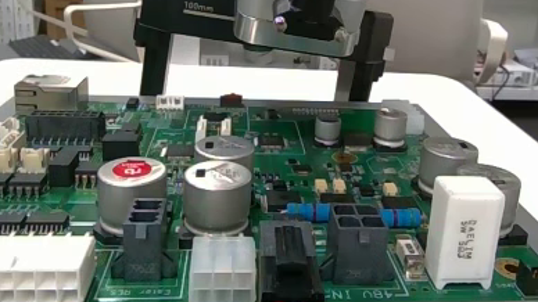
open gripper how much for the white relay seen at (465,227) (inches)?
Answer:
0.7 inches
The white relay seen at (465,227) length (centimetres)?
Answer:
2.6 centimetres
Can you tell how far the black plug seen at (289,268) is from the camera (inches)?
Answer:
4.4 inches
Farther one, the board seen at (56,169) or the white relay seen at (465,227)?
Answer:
The board
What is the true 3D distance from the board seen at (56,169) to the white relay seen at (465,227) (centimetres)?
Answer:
12.3 centimetres
